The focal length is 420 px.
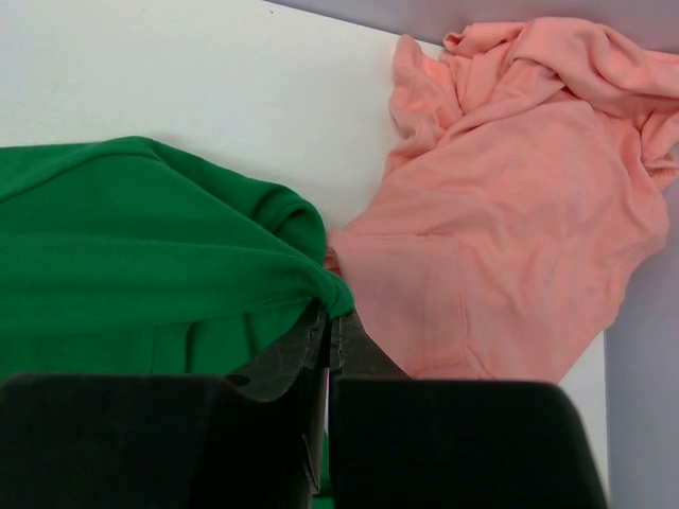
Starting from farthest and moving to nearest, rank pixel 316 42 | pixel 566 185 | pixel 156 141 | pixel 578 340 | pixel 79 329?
pixel 578 340 > pixel 566 185 > pixel 316 42 > pixel 156 141 > pixel 79 329

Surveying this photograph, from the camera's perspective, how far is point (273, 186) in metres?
0.24

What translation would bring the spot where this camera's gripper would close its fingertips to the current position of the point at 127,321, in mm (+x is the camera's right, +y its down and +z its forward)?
(-101, 15, 52)

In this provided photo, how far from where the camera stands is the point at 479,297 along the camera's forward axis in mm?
291

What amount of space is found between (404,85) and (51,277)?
0.804 feet

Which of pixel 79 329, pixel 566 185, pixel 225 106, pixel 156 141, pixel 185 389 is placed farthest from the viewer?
pixel 566 185

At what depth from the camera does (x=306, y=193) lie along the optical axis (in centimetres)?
27.3

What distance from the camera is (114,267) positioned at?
0.19 m

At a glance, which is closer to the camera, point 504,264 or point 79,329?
point 79,329

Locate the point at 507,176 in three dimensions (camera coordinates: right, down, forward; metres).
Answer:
(0.116, -0.055, 0.301)

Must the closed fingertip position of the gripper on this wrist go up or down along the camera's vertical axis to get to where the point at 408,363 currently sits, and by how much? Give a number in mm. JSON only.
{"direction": "down", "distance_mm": 55}

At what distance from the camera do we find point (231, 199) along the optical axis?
9.30 inches

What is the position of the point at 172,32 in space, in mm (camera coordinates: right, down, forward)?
(-107, -134, 251)

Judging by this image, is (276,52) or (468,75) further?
(468,75)

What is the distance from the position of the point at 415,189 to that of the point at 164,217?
155 millimetres

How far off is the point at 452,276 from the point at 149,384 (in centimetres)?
26.0

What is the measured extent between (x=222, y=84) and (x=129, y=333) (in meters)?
0.16

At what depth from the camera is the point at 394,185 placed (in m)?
0.28

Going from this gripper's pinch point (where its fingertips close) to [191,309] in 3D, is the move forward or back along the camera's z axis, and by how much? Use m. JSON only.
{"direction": "forward", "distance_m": 0.049}

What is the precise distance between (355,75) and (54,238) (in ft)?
0.69

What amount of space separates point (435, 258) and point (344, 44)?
0.536ft

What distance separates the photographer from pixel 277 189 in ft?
0.80

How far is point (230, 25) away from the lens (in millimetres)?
264

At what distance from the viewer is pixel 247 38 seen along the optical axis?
0.27 metres

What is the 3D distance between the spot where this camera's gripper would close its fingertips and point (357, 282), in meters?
0.10

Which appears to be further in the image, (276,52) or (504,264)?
(504,264)

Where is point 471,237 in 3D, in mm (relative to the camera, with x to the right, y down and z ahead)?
(87, -10, 292)
